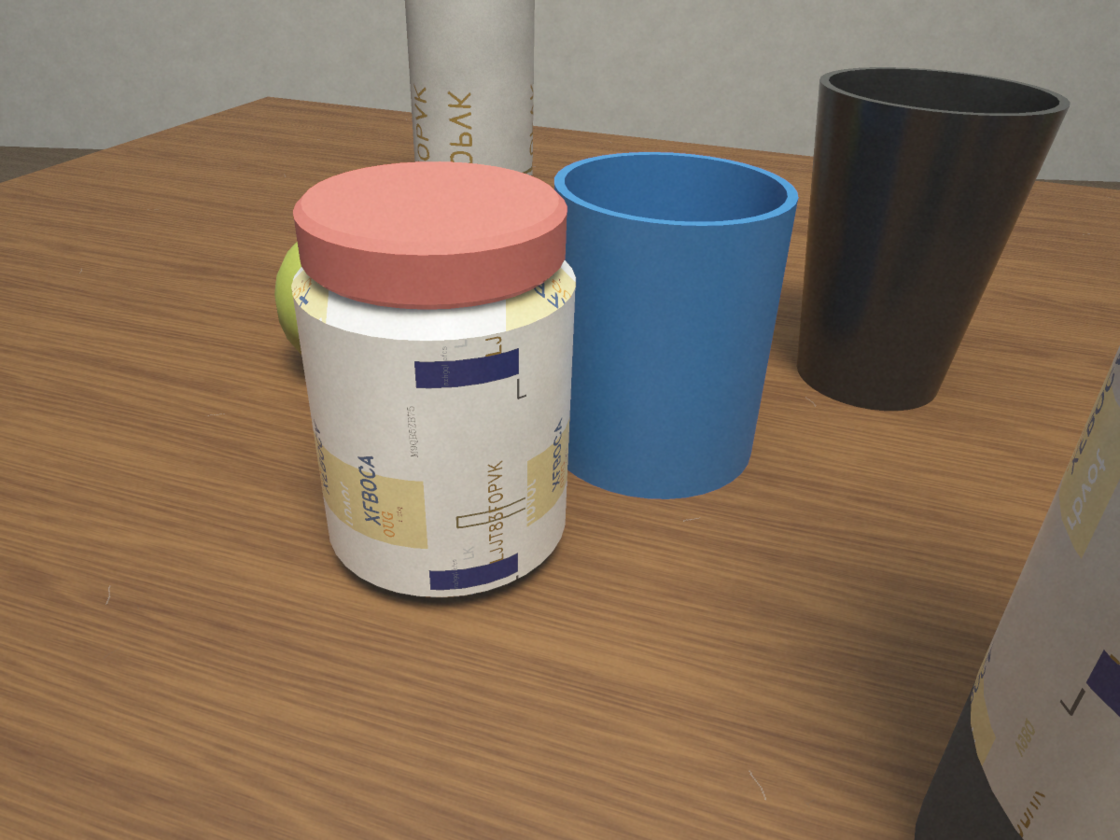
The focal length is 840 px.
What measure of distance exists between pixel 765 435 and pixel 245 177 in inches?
15.56

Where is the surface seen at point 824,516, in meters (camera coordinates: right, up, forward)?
(0.082, -0.030, 0.261)

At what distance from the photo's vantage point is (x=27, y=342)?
1.118 ft

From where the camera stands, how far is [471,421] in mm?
191

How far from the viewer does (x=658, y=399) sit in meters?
0.246

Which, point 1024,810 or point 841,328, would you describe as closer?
point 1024,810

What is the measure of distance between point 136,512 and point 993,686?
229 millimetres

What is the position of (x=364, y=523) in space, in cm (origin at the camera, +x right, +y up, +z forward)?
(-4.9, -2.6, 21.0)

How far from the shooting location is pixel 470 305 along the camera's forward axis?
0.181 m

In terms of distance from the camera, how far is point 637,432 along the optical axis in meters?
0.253

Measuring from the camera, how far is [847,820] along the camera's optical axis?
6.89 inches

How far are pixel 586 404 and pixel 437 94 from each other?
249mm

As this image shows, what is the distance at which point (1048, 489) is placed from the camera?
0.276 metres

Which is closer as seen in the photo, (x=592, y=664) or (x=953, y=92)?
(x=592, y=664)

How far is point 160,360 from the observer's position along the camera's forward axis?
0.331 m

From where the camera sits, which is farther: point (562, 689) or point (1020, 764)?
point (562, 689)

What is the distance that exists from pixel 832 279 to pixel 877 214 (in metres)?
0.031
